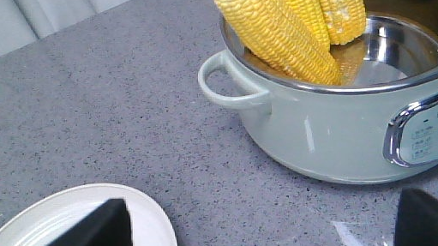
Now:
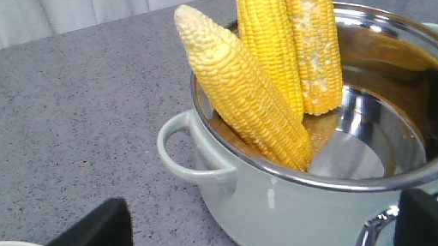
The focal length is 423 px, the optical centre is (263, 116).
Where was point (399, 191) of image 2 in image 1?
[417, 87]
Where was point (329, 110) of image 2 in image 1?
[354, 37]
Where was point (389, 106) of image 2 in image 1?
[413, 26]
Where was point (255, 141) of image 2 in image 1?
[284, 68]
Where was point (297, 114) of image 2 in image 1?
[323, 44]
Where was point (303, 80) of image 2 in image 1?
[326, 12]
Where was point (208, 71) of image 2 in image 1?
[232, 6]
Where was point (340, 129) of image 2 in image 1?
[368, 57]
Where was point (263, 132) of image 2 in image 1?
[290, 59]
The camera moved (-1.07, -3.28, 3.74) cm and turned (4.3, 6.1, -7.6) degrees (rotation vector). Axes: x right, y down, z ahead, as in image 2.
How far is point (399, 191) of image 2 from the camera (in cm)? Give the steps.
In image 1: (417, 87)
Lens distortion: small
Corrected for the turn = (417, 87) rotated by (-4.3, -6.1, 7.6) degrees = (368, 136)
Shift in y = 136 - 191 = -55 px
Pixels from centre = 136 - 116 = 20 px
Depth = (focal length * move down - pixels from centre * move ahead) / shift = (423 * (-3.28) - 20 * 3.74) / (-55) = (-1387.44 - 74.8) / (-55) = -1462.24 / (-55) = 26.6 cm
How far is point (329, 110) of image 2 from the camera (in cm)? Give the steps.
In image 1: (354, 37)
Lens distortion: small
Corrected for the turn = (354, 37) rotated by (-4.3, -6.1, 7.6) degrees = (314, 80)
Shift in y = 80 - 110 = -30 px
Pixels from centre = 80 - 116 = -36 px
Depth = (focal length * move down - pixels from centre * move ahead) / shift = (423 * (-3.28) - (-36) * 3.74) / (-30) = (-1387.44 - (-134.64)) / (-30) = -1252.8 / (-30) = 41.8 cm
